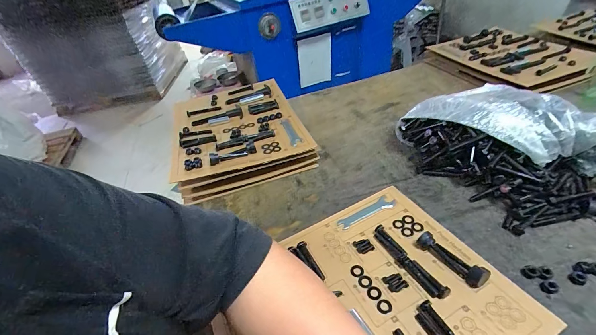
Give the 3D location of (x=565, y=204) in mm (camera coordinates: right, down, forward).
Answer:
(435, 61, 468)

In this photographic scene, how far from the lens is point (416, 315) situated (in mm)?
372

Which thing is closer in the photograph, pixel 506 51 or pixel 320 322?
pixel 320 322

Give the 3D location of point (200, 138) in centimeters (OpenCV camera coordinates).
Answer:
(-23.3, -7.0, 68.6)

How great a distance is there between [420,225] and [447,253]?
0.06 metres

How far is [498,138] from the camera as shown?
0.50m

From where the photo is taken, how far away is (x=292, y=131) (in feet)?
2.22

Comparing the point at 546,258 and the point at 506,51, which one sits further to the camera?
the point at 506,51

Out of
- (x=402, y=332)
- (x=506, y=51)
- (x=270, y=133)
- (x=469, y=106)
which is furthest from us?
(x=506, y=51)

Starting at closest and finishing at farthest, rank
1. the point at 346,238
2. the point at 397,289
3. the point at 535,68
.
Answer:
the point at 397,289
the point at 346,238
the point at 535,68

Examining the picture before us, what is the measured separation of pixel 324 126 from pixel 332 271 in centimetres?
46.9

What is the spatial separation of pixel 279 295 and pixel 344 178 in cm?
37.9

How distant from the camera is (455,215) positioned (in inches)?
19.69

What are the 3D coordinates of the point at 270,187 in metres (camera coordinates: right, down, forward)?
(-0.059, 0.044, 0.613)

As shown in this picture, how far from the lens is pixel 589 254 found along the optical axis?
41.5 cm

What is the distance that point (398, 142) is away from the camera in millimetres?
686

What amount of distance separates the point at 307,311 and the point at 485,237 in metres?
0.35

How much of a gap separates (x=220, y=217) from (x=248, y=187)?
323 millimetres

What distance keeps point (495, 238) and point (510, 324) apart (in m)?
0.14

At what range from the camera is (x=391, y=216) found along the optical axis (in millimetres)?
504

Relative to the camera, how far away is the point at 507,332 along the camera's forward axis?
0.35 meters

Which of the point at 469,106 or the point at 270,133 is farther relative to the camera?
the point at 270,133

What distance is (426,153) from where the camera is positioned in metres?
0.58
